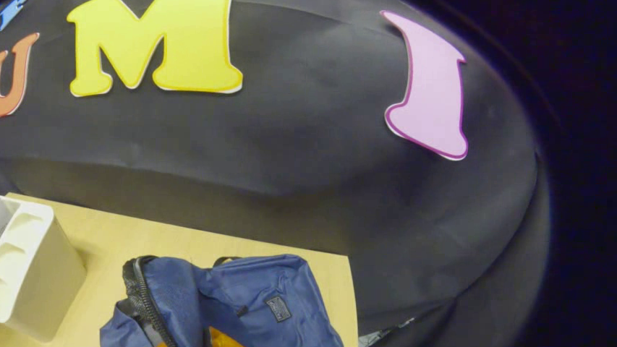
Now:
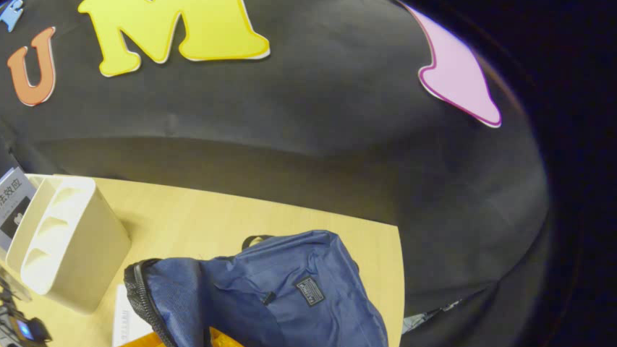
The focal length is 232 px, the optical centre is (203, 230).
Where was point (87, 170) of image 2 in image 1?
[43, 193]
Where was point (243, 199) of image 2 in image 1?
[198, 231]
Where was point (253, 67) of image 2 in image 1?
[222, 101]
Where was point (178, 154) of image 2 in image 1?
[136, 184]
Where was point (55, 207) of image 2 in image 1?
[11, 233]
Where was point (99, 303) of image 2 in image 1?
[56, 332]
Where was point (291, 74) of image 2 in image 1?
[260, 112]
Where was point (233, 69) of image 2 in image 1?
[203, 103]
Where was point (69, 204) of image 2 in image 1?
[26, 230]
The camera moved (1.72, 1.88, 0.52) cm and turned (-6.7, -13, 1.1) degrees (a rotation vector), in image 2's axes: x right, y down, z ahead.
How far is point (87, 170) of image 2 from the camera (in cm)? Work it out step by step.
Same point in image 1: (43, 193)
Lens distortion: too large to triangulate
Depth by eye ≈ 62.7 cm
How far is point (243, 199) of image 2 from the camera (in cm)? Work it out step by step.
Same point in image 1: (198, 231)
Lens distortion: small
Corrected for the turn = (198, 231) rotated by (6.7, 13, -1.1) degrees = (251, 203)
Disparity in x = 251 - 243 = 8 px, too small to triangulate
Depth by eye ≈ 49.7 cm
